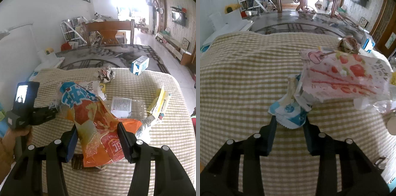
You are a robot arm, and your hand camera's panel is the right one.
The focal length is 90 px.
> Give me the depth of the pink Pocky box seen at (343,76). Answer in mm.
96 mm
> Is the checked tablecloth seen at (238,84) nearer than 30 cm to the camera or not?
yes
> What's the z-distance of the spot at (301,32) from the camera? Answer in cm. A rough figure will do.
24 cm
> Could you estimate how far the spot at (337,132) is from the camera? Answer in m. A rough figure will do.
0.13 m
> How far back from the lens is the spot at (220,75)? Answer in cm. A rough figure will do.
13 cm
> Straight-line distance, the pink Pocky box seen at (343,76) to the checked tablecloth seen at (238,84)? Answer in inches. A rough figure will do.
7 in
